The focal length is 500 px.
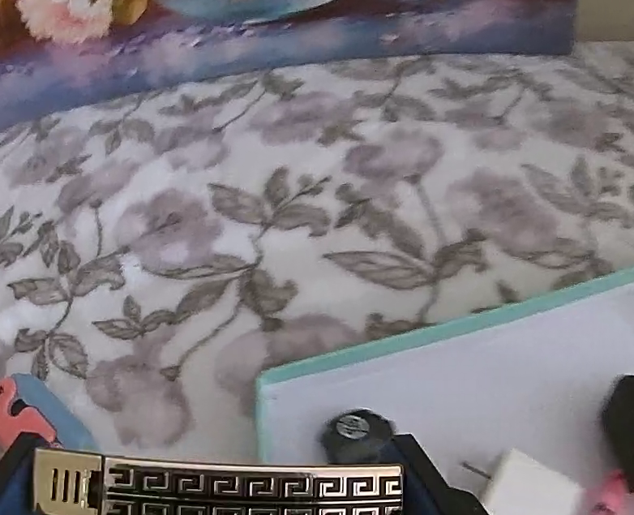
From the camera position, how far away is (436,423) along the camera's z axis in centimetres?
22.9

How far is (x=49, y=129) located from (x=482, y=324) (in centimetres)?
37.7

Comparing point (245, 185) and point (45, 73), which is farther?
point (45, 73)

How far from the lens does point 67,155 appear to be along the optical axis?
363 millimetres

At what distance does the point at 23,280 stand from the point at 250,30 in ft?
0.860

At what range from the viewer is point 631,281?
25.1 cm

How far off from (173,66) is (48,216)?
0.166m

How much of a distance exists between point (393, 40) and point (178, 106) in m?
0.189

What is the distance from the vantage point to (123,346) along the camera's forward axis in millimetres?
262

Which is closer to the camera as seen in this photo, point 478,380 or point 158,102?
point 478,380

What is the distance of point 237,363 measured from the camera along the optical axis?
0.254 metres

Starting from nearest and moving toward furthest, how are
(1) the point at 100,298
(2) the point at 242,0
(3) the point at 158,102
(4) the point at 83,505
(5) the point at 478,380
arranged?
1. (4) the point at 83,505
2. (5) the point at 478,380
3. (1) the point at 100,298
4. (2) the point at 242,0
5. (3) the point at 158,102

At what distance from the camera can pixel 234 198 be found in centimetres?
32.0

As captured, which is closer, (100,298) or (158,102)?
(100,298)

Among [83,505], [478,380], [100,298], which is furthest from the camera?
[100,298]

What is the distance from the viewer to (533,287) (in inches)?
10.80

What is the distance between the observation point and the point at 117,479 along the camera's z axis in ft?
0.282

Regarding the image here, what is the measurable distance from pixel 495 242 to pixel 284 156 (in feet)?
0.495

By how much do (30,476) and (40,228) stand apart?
11.06 inches

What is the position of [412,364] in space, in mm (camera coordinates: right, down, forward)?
(49, 52, 245)

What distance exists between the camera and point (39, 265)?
30.0 cm

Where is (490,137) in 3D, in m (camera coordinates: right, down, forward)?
(0.130, -0.088, 0.344)

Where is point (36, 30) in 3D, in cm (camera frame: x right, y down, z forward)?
(-22.3, -20.0, 34.1)
